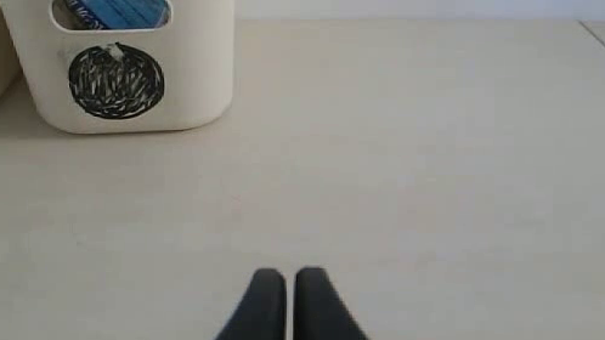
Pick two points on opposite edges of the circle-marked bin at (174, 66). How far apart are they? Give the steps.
Real span ≈ 15.7 cm
Edges: (3, 8), (233, 8)
Span in pixels = 233 - 3 = 230 px
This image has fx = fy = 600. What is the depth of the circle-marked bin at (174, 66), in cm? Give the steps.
Depth = focal length * real span / span in pixels = 600 * 15.7 / 230 = 41.0 cm
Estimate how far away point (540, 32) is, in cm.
65.1
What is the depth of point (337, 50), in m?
0.608
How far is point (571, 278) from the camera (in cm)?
35.9
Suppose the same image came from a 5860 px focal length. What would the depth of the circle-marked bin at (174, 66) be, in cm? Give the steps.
Depth = focal length * real span / span in pixels = 5860 * 15.7 / 230 = 400.0 cm
